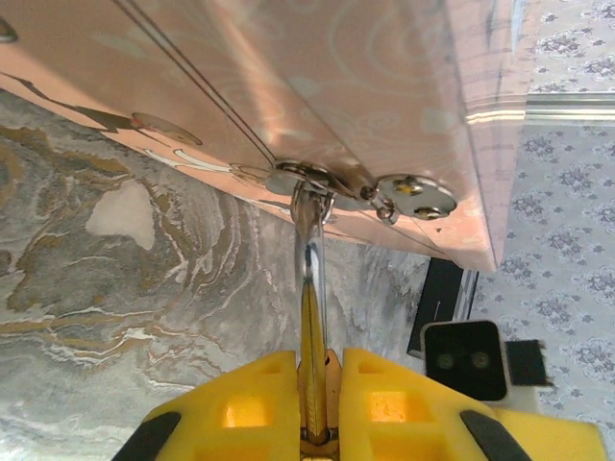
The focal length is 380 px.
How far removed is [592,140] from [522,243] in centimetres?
21.9

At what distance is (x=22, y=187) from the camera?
0.270ft

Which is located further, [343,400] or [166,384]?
[166,384]

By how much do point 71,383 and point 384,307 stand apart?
0.270 meters

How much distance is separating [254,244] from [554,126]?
0.739 meters

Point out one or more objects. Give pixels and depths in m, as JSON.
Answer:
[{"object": "hasp", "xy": [312, 178], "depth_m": 0.072}]

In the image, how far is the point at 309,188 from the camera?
0.074 metres

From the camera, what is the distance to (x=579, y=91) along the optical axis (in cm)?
64.8

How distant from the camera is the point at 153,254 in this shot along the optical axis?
11.5 cm

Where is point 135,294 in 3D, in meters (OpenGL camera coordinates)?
(-0.053, -0.019, -0.112)

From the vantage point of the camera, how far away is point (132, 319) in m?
0.112

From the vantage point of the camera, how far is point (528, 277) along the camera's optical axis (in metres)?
0.643

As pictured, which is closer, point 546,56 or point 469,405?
point 469,405

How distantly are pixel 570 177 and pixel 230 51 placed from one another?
773 millimetres

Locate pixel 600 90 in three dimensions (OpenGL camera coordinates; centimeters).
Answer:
(48.9, 23.9, -63.3)

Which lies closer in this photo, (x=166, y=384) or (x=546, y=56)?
(x=166, y=384)

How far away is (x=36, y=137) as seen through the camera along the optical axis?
0.272 feet

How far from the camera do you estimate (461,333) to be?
0.684 ft
